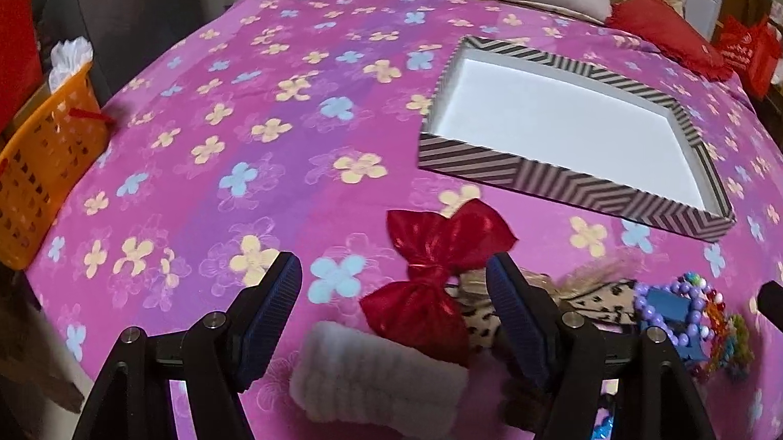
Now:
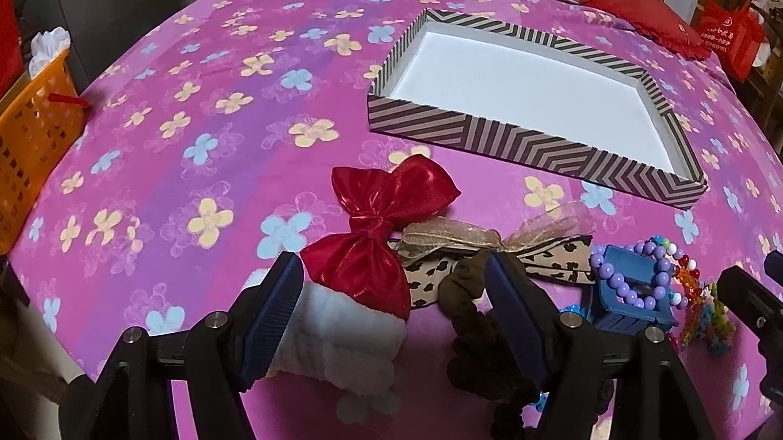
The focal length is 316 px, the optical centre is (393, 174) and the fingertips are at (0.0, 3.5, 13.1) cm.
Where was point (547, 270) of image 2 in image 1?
[595, 313]
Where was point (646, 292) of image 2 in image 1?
[679, 329]
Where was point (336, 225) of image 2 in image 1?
[391, 269]
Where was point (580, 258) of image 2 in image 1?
[625, 301]
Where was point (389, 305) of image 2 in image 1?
[450, 353]
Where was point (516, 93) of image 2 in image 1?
[557, 127]
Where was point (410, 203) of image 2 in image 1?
[468, 251]
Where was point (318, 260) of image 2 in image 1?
[377, 308]
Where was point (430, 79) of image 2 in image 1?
[474, 111]
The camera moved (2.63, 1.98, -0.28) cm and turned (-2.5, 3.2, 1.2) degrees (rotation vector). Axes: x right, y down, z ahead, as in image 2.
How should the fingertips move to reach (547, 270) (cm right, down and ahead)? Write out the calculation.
Same point in image 1: (595, 313)
Lens distortion: too large to triangulate
Depth by eye ≈ 16.4 cm
Right of the camera ≈ 9.0 cm
Down from the camera ≈ 5.7 cm
Offset = (right, down, depth) - fingertips = (9.0, 5.7, 16.4) - (0.0, 3.5, 13.1) = (9.0, 2.2, 3.3) cm
Between the fingers? no
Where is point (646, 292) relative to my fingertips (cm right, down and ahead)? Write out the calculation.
Same point in image 1: (679, 329)
Lens distortion: too large to triangulate
Depth by eye ≈ 14.0 cm
Right of the camera ≈ 15.9 cm
Down from the camera ≈ 7.4 cm
Offset = (right, down, depth) - fingertips = (15.9, 7.4, 14.0) - (0.0, 3.5, 13.1) = (15.9, 3.9, 0.9) cm
Between the fingers? no
